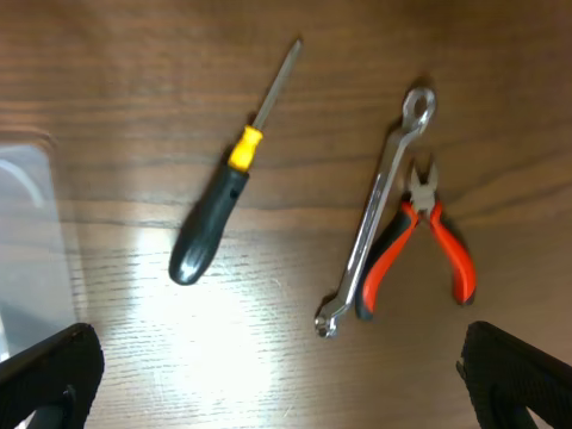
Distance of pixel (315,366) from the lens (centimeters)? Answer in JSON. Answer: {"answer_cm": 27.9}
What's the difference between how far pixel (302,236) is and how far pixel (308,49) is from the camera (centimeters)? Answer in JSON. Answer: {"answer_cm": 3.6}
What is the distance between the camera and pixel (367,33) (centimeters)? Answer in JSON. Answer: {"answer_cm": 21.0}
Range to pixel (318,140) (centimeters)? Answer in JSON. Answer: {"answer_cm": 22.5}
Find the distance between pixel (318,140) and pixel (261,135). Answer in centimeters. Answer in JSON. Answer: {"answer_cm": 3.6}
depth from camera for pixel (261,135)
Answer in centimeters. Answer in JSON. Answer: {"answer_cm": 21.0}
